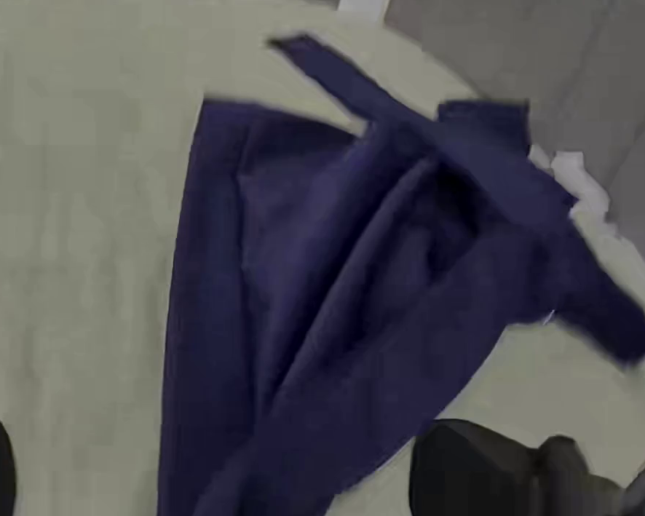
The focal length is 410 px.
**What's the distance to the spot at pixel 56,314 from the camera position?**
Roughly 19.6 centimetres

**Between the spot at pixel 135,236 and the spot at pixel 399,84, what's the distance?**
Roughly 57.0 centimetres

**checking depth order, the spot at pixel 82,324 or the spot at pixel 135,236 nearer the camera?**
The spot at pixel 82,324

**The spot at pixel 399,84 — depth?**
Roughly 67.4 centimetres

